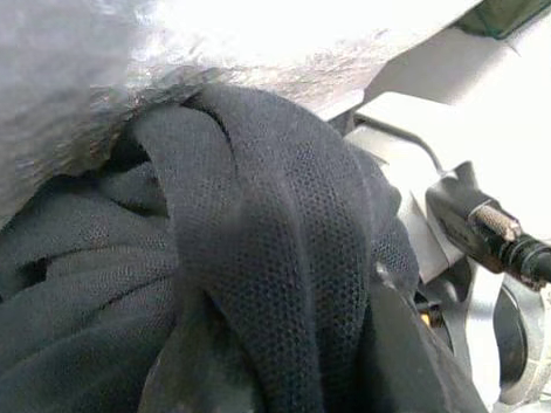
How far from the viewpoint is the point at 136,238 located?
10.8 centimetres

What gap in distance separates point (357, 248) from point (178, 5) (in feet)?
0.173

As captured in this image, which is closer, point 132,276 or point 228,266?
point 228,266

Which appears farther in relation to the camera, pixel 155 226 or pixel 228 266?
pixel 155 226

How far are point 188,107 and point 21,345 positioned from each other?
0.073 metres

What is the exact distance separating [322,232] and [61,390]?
2.76 inches

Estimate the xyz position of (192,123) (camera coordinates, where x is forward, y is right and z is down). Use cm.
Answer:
(8.7, -1.5, -1.5)

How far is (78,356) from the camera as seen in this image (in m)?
0.098

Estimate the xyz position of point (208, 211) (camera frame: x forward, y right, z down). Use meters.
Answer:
(0.069, -0.010, 0.001)

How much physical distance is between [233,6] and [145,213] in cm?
4.9

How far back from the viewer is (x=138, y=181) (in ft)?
0.356

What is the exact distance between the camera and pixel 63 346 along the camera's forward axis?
10.1 centimetres

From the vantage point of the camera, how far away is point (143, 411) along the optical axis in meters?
0.058

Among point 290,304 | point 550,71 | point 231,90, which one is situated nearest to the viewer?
point 290,304

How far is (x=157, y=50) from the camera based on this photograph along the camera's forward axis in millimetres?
92

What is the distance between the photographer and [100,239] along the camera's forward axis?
0.110m

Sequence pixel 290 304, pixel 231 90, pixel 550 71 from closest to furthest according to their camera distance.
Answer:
pixel 290 304
pixel 231 90
pixel 550 71

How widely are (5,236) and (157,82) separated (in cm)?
6.0

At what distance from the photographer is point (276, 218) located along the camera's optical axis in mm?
64

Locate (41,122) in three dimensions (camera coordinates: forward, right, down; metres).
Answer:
(0.093, -0.046, -0.017)

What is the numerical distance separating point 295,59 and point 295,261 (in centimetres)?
8.9

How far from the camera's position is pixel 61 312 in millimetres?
107
